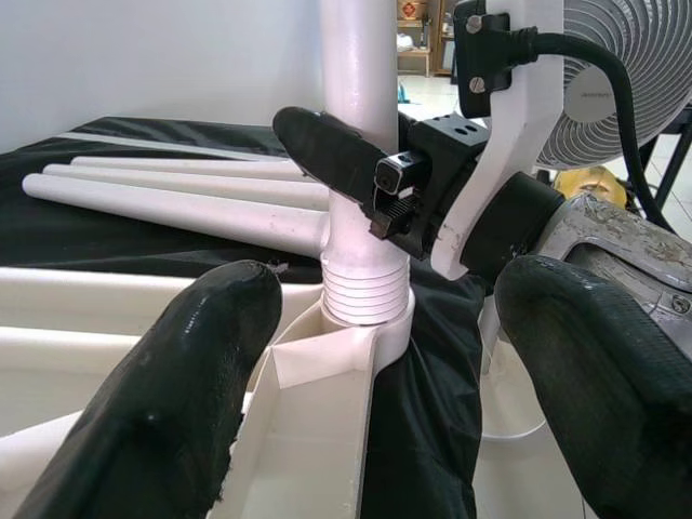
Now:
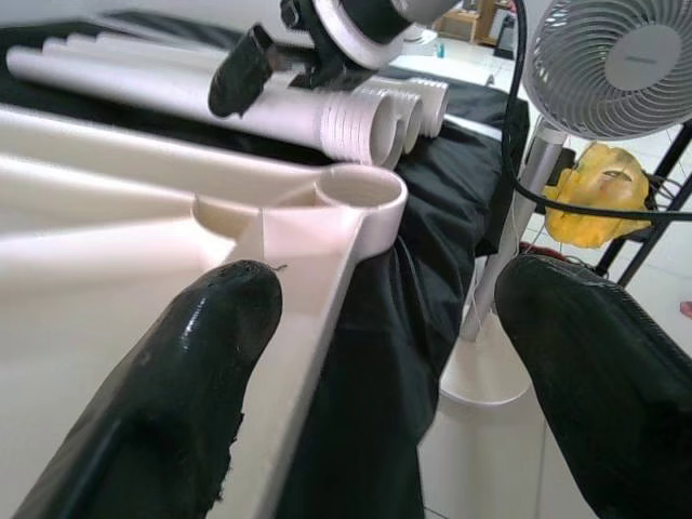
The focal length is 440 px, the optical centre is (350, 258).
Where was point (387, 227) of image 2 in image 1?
[393, 331]
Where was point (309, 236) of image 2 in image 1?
[321, 362]
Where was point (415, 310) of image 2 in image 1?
[436, 415]
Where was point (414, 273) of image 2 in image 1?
[427, 372]
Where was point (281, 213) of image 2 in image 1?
[291, 344]
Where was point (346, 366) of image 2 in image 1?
[382, 498]
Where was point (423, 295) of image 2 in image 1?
[440, 395]
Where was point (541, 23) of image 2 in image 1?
hidden
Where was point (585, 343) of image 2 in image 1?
on the gripper
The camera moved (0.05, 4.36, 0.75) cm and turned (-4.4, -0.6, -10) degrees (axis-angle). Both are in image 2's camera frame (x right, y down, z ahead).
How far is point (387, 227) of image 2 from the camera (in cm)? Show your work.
In image 1: (393, 331)
Lens distortion: small
Without the rotation = (393, 331) rotated by (4.4, 0.6, 10) degrees = (387, 304)
Parallax in y = 304 - 227 = 77 px
Pixels from centre = 304 - 258 = 46 px
Depth = (focal length · move down - pixels from centre · move ahead) / parallax = (440 · 4.36 - 46 · 0.75) / 77 = (1918.4 - 34.5) / 77 = 1883.9 / 77 = 24.5 cm
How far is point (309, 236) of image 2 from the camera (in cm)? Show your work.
In image 1: (321, 362)
Lens distortion: small
Without the rotation = (321, 362) rotated by (4.4, 0.6, 10) degrees = (312, 321)
Parallax in y = 321 - 236 = 85 px
Pixels from centre = 321 - 258 = 63 px
Depth = (focal length · move down - pixels from centre · move ahead) / parallax = (440 · 4.36 - 63 · 0.75) / 85 = (1918.4 - 47.25) / 85 = 1871.15 / 85 = 22.0 cm
